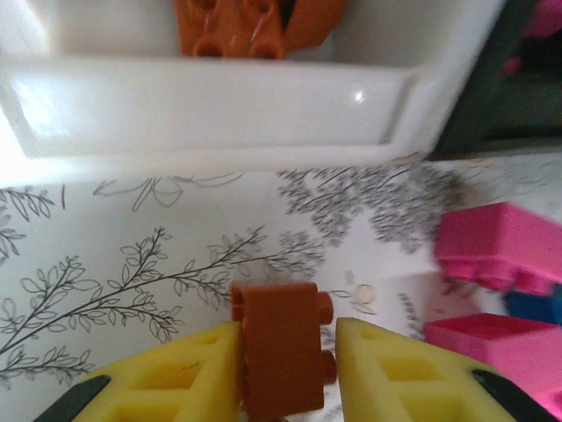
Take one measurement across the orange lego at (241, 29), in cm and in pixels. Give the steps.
Physical span ≈ 3.1 cm
Edge pixels: (178, 29), (282, 29)
Span in the image = 282 - 178 = 104 px
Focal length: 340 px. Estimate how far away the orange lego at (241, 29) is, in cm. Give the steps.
Depth = focal length * physical span / span in the image = 340 * 3.1 / 104 = 10.1 cm
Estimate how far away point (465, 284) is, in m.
0.139
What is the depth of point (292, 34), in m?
0.113
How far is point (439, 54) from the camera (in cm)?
8.4
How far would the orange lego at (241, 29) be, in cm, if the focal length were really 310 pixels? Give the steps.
Depth = focal length * physical span / span in the image = 310 * 3.1 / 104 = 9.2 cm
